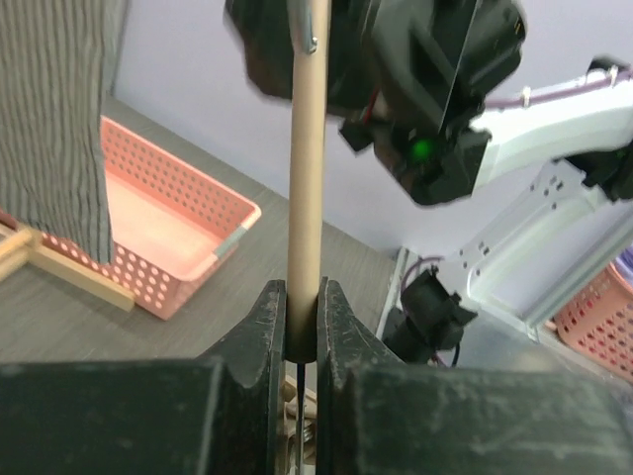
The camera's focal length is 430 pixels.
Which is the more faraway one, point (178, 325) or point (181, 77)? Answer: point (181, 77)
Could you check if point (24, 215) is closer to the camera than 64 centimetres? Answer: yes
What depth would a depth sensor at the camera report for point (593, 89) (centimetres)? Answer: ~39.3 centimetres
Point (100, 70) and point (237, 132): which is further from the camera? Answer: point (237, 132)
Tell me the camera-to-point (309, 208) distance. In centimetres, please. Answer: ~12.2 centimetres
